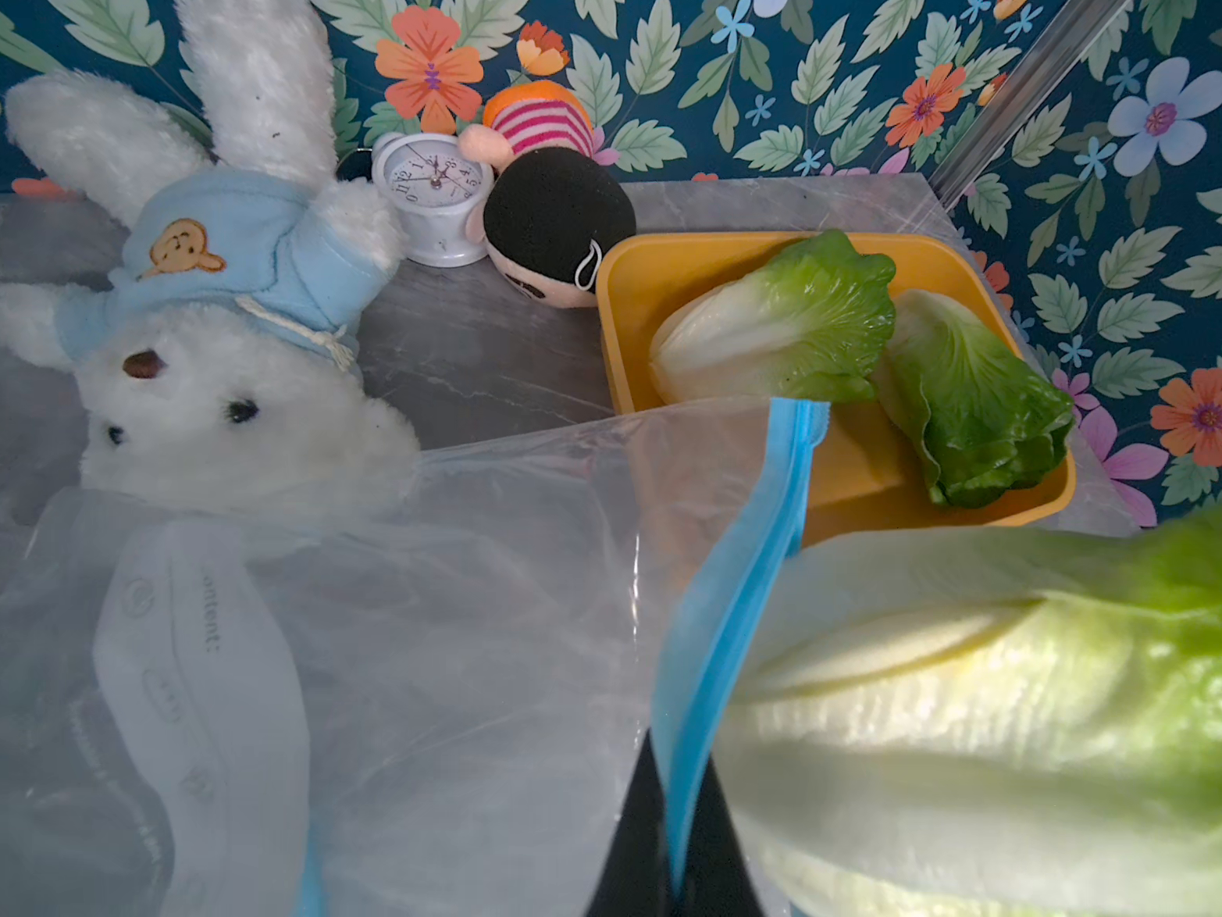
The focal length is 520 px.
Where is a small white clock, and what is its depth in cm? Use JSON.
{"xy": [435, 183], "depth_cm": 36.9}
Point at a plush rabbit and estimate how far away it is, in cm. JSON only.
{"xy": [205, 355], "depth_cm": 23.3}
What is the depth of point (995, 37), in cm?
52.1
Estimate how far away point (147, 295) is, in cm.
24.4
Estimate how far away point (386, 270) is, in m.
0.267
